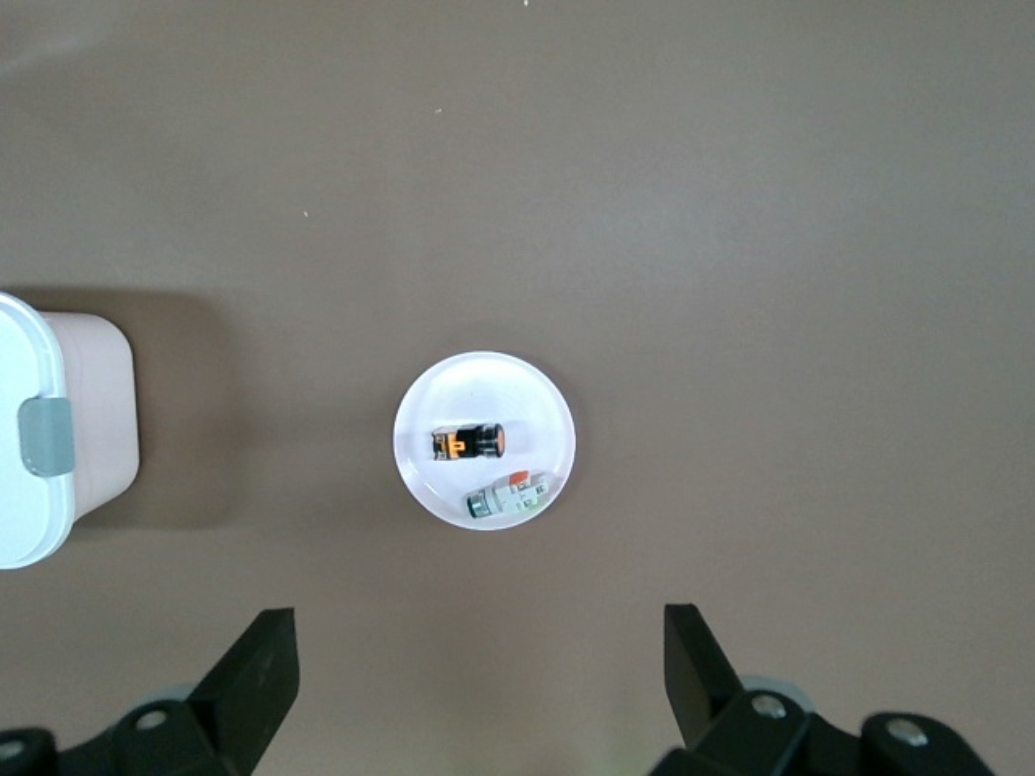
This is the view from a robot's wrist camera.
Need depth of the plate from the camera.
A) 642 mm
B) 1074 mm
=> A
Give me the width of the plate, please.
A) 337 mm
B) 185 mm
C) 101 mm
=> B
